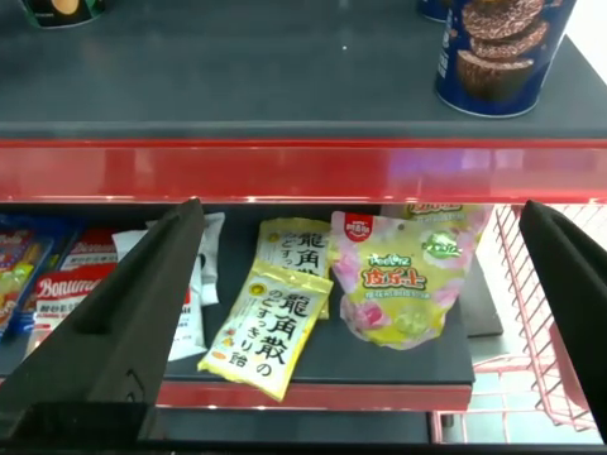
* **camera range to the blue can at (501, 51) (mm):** 211
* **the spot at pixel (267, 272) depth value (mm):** 671
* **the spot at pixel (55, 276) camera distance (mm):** 677
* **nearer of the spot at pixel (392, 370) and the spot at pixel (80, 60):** spot at pixel (80, 60)
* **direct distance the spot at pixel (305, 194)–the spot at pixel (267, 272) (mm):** 433
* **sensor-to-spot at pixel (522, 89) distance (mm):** 228
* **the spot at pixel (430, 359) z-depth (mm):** 579
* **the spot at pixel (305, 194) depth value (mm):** 252
